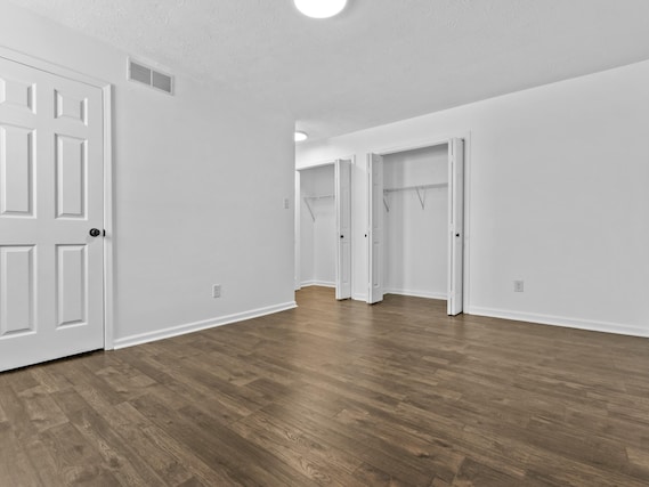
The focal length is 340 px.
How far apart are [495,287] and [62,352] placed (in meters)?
4.34

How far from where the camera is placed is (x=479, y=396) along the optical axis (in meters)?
2.05

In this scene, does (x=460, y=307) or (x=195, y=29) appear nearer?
(x=195, y=29)

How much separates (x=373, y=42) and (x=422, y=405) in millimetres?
2767

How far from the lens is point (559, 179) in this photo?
3.76m

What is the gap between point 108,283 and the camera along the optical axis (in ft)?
9.15

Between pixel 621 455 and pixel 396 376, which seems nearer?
pixel 621 455

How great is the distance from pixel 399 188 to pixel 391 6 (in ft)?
11.0

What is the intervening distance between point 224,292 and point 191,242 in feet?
2.21

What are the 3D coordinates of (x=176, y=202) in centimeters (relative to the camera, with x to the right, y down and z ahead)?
(-144, -40, 328)

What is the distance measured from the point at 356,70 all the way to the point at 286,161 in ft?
4.95

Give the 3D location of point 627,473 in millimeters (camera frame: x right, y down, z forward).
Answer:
(1189, 906, 1403)

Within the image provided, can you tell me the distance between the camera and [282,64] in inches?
128

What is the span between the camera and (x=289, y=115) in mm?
4531

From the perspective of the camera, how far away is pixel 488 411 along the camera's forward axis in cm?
188

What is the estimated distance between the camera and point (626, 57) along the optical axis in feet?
10.8

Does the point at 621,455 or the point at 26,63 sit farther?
the point at 26,63

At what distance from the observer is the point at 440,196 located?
17.4 ft

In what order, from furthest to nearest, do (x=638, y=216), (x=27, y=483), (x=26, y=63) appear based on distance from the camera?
1. (x=638, y=216)
2. (x=26, y=63)
3. (x=27, y=483)

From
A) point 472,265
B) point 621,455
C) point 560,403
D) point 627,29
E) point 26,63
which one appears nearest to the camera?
point 621,455

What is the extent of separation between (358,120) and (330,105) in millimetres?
687

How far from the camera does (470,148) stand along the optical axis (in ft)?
14.1

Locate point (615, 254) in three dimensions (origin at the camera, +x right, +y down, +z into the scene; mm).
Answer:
(2843, 112, 3496)
